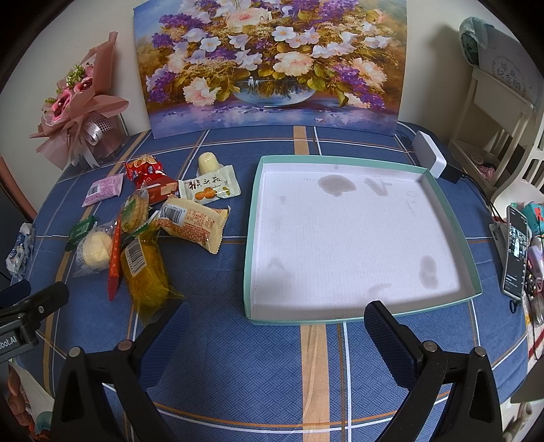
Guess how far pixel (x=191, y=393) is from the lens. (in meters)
Pixel (x=191, y=393) sits about 0.151 m away.
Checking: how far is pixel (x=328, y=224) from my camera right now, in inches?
Somewhere near 9.9 in.
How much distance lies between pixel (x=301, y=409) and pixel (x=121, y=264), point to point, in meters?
Roughly 0.242 m in a straight line.
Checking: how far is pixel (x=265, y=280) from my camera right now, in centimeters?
Depth: 21.6 cm.
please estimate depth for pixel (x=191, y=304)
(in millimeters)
I'd estimate 205 mm.
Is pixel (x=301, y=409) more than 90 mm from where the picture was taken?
Yes
